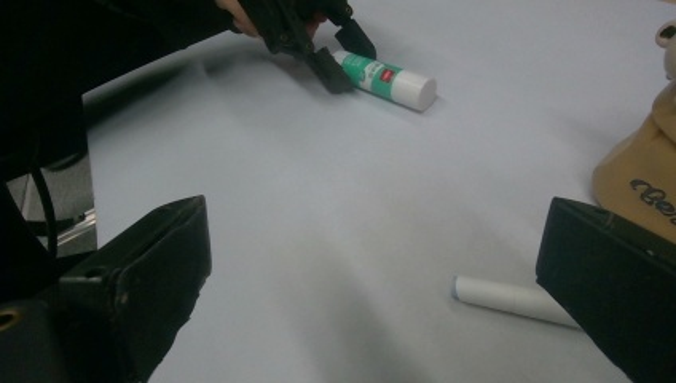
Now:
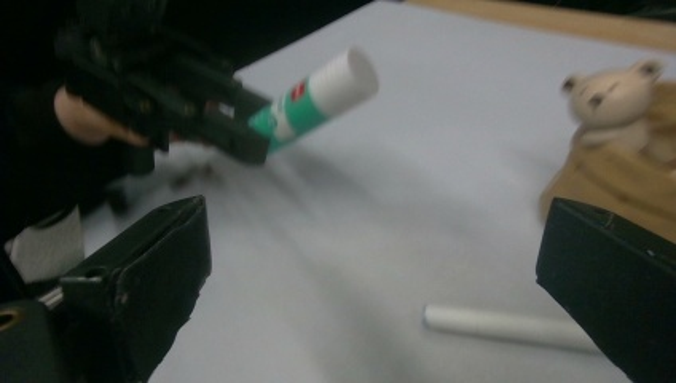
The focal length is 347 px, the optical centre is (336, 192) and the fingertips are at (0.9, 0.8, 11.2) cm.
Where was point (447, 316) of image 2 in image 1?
[478, 291]
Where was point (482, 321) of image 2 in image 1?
[520, 299]
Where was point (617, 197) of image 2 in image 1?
out of view
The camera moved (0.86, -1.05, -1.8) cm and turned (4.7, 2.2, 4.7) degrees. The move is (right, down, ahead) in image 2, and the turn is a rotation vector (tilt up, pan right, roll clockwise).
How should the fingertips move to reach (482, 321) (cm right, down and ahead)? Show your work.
Match in image 1: (520, 299)
Lens distortion: small
With the camera's turn undone = (520, 299) rotated by (-4.7, -2.2, -4.7) degrees = (517, 313)
Shift in x = 517 - 482 = 35 px
Pixels from centre = 517 - 336 = 181 px
Depth = (focal length * move right - pixels from centre * move ahead) / shift = (347 * 0.86 - 181 * (-1.8)) / 35 = (298.42 - (-325.8)) / 35 = 624.22 / 35 = 17.8 cm
Right of the camera = (x - centre x) * depth / focal length = (482 - 336) * 17.8 / 347 = 7.5 cm
Down from the camera = (y - centre y) * depth / focal length = (321 - 192) * 17.8 / 347 = 6.6 cm
Offset = (right, down, depth) - fingertips = (7.5, 6.6, 17.8) - (0.9, 0.8, 11.2) = (6.6, 5.8, 6.6) cm
Between the fingers? no
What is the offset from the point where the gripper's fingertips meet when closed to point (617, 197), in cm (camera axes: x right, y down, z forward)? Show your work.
Match in image 1: out of view, so can't triangulate
Estimated depth ≈ 15.3 cm
Right of the camera = (x - centre x) * depth / focal length = (617 - 336) * 15.3 / 347 = 12.4 cm
Down from the camera = (y - centre y) * depth / focal length = (197 - 192) * 15.3 / 347 = 0.2 cm
Offset = (right, down, depth) - fingertips = (12.4, 0.2, 15.3) - (0.9, 0.8, 11.2) = (11.5, -0.6, 4.1) cm
Between the fingers? no
